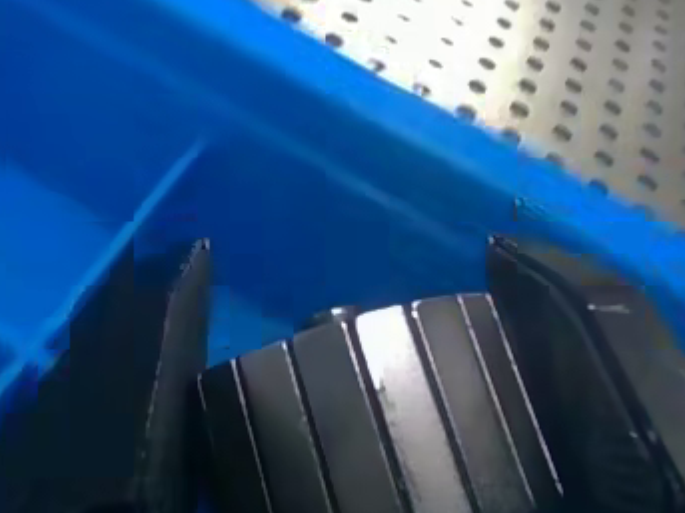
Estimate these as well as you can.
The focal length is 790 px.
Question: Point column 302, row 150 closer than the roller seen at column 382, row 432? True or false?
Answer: false

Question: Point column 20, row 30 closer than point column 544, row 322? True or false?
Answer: false

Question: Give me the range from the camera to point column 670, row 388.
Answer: Its depth is about 0.074 m.

